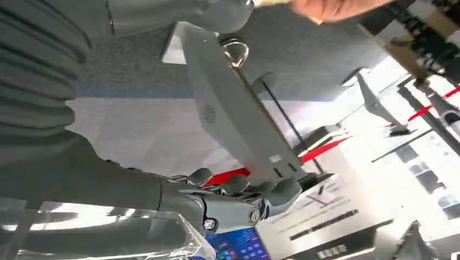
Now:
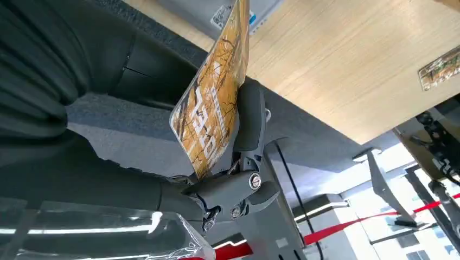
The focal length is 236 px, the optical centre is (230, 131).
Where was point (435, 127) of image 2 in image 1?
[415, 23]
